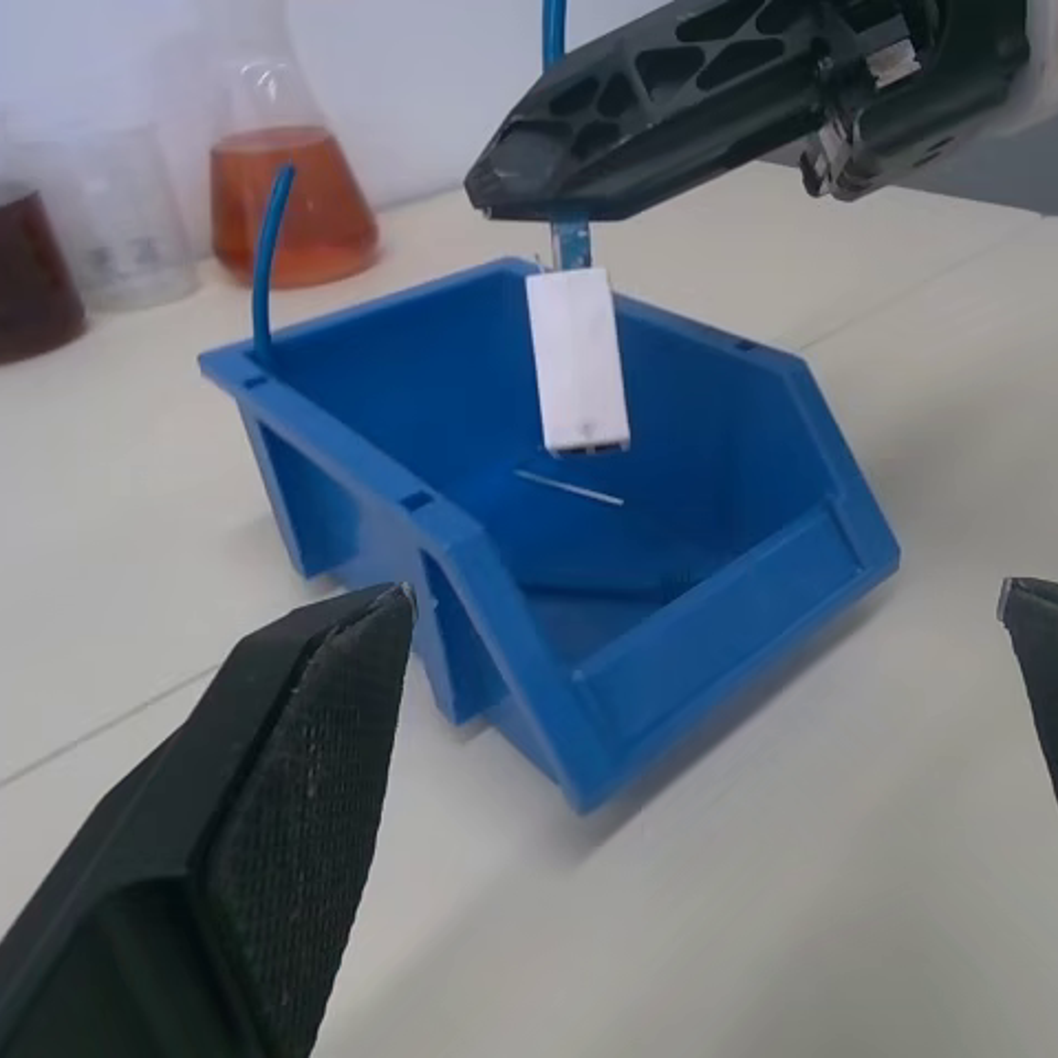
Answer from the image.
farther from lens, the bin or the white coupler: the bin
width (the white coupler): 17 millimetres
